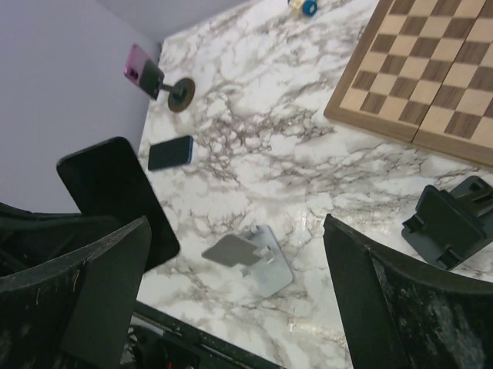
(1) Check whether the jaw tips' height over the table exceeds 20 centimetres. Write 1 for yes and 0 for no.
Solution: 1.
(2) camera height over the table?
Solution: The camera is at 44.8 centimetres.
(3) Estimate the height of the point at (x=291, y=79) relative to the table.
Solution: Its height is 0.0 centimetres.
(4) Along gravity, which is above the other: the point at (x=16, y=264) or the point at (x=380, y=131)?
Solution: The point at (x=16, y=264) is higher.
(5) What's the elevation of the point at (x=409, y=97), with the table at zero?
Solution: Its height is 2.5 centimetres.
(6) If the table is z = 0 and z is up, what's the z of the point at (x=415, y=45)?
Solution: It's 2.5 centimetres up.
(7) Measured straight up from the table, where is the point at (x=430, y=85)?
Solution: Its height is 2.5 centimetres.
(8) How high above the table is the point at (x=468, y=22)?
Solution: It's 2.5 centimetres up.
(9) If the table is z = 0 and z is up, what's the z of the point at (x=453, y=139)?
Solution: Its height is 2.5 centimetres.
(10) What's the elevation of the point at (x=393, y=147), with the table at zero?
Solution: It's 0.0 centimetres up.
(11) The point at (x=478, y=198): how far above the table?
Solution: It's 5.8 centimetres up.
